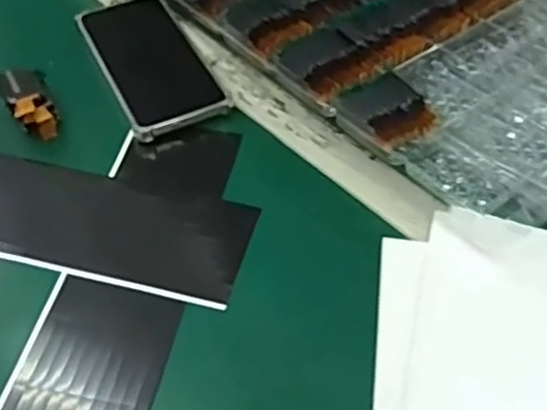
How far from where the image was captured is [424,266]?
0.43m

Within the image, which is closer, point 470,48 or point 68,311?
point 68,311

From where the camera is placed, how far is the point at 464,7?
56.7 cm

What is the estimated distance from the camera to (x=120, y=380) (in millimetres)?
514

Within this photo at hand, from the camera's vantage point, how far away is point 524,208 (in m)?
0.42

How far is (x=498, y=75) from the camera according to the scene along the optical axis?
541 millimetres

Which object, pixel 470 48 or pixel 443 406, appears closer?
pixel 443 406

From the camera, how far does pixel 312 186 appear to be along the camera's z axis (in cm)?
48.6

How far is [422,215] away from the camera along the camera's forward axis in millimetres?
460

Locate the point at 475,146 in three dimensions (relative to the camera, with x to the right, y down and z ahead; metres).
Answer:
(0.146, -0.042, 0.480)

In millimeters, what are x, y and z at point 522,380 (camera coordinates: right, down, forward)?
(145, 102, 383)

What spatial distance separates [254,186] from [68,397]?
20.5 cm

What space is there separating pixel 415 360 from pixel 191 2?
0.36m

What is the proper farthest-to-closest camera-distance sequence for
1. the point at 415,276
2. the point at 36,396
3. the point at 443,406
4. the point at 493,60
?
the point at 493,60 > the point at 36,396 > the point at 415,276 > the point at 443,406

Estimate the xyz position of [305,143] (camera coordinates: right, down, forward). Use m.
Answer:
(0.025, -0.047, 0.510)

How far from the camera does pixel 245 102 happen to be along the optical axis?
0.54m

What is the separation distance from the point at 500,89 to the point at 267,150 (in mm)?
194

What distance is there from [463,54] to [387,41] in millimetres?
72

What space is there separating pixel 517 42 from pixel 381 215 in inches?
8.64

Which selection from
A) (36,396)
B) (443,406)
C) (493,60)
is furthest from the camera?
(493,60)

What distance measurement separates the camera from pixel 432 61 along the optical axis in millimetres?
548

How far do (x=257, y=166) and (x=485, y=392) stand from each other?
0.22 meters

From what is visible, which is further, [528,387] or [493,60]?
[493,60]
